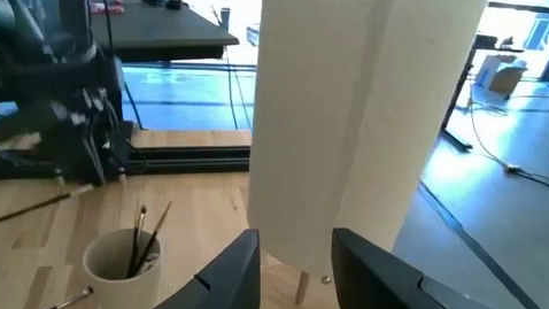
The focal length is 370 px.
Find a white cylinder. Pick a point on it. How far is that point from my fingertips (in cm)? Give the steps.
Where the fingertips would meet: at (302, 241), depth ≈ 10.9 cm
White cylinder: at (368, 32), depth ≈ 21.2 cm
Forward = object depth - fingertip depth = 21.2 - 10.9 = 10.3 cm
Right of the fingertips ≈ 4.7 cm
Down from the fingertips ≈ -10.2 cm
Straight-line distance = sqrt(forward^2 + right^2 + down^2) = sqrt(10.3^2 + 4.7^2 + (-10.2)^2) = 15.2 cm
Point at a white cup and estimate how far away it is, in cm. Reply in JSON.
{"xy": [125, 296], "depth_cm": 39.3}
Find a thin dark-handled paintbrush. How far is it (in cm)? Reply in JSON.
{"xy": [153, 237], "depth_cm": 43.0}
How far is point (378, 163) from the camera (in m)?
0.265
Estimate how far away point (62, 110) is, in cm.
32.6
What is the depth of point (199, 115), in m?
2.857
